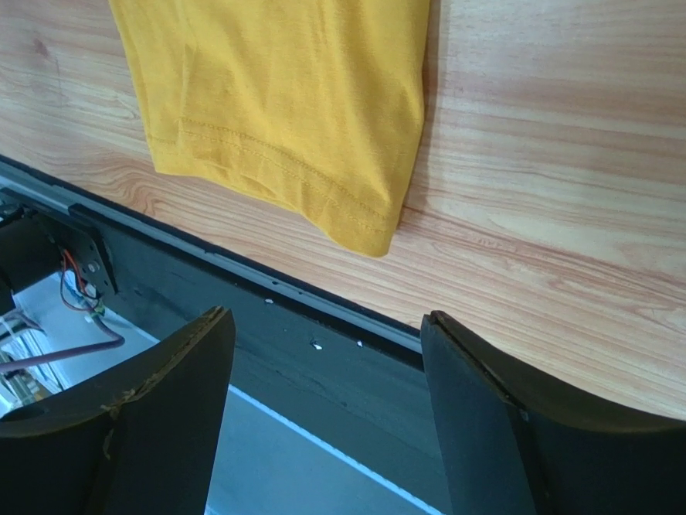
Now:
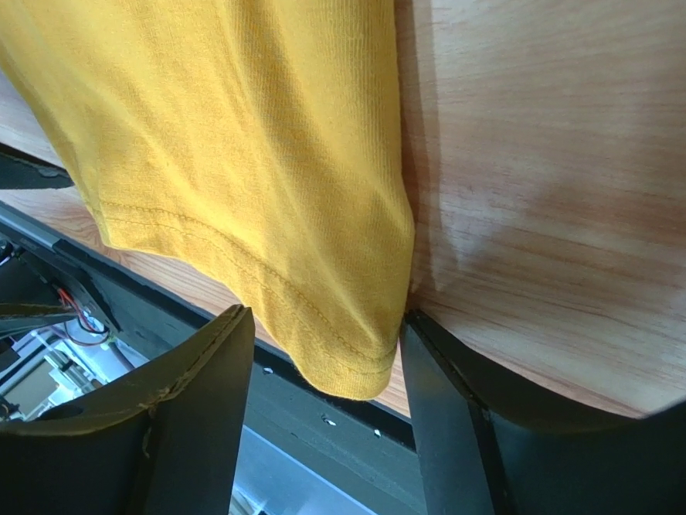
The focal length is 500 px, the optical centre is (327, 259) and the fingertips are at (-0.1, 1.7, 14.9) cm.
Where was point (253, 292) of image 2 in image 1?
[292, 187]
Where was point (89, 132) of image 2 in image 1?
[180, 68]
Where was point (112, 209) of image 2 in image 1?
[188, 125]
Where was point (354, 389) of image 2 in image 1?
[367, 244]
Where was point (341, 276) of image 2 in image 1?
[368, 155]
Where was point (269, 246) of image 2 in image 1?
[313, 148]
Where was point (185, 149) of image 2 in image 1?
[265, 75]
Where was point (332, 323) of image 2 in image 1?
[356, 196]
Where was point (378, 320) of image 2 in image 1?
[392, 184]
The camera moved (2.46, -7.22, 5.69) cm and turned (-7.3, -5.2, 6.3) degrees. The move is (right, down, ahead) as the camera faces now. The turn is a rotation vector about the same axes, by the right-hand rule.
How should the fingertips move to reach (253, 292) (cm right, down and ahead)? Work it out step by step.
In image 1: (292, 187)
Lens distortion: small
Corrected for the turn = (292, 187) rotated by (7.3, 5.2, -6.3) degrees = (326, 123)
Shift in y = 123 - 292 = -169 px
Pixels from centre = 123 - 259 = -136 px
Depth = (focal length × move down - pixels from centre × move ahead) / shift = (500 × (-7.22) - (-136) × 5.69) / (-169) = (-3610 - (-773.84)) / (-169) = -2836.16 / (-169) = 16.8 cm
Right of the camera = (x - centre x) × depth / focal length = (253 - 327) × 16.8 / 500 = -2.5 cm
Down from the camera = (y - centre y) × depth / focal length = (292 - 259) × 16.8 / 500 = 1.1 cm
From the fingertips = (right, down, depth) - fingertips = (-2.5, 1.1, 16.8) - (-0.1, 1.7, 14.9) = (-2.4, -0.6, 1.9) cm
Between the fingers? no
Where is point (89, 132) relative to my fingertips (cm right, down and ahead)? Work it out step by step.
In image 1: (180, 68)
Lens distortion: small
Corrected for the turn = (180, 68) rotated by (7.3, 5.2, -6.3) degrees = (197, 13)
Shift in y = 13 - 132 = -119 px
Pixels from centre = 13 - 259 = -246 px
Depth = (focal length × move down - pixels from centre × move ahead) / shift = (500 × (-7.22) - (-246) × 5.69) / (-119) = (-3610 - (-1399.74)) / (-119) = -2210.26 / (-119) = 18.6 cm
Right of the camera = (x - centre x) × depth / focal length = (89 - 327) × 18.6 / 500 = -8.9 cm
Down from the camera = (y - centre y) × depth / focal length = (132 - 259) × 18.6 / 500 = -4.7 cm
From the fingertips = (right, down, depth) - fingertips = (-8.9, -4.7, 18.6) - (-0.1, 1.7, 14.9) = (-8.8, -6.4, 3.7) cm
Between the fingers? no
